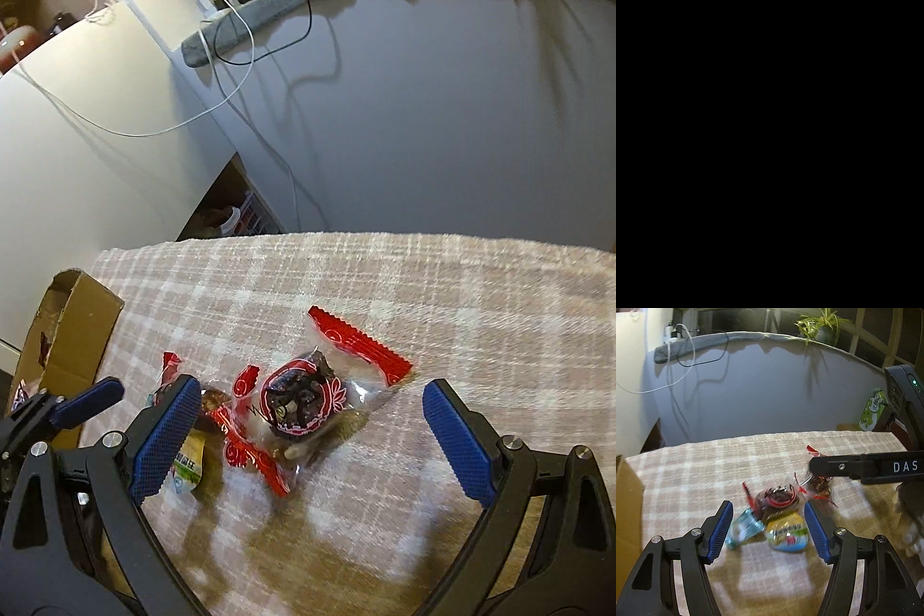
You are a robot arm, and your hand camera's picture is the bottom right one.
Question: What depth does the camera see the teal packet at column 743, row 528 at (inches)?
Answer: approximately 5.0in

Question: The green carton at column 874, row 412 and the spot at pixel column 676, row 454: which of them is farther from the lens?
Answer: the green carton at column 874, row 412

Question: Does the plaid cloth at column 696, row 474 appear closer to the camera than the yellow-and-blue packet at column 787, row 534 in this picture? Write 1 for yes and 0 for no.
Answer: 0

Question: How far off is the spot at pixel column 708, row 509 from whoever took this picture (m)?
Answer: approximately 0.152m

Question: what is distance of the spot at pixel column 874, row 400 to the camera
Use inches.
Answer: approximately 25.1in

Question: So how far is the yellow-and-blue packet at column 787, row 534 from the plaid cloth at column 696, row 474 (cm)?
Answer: approximately 14.1cm

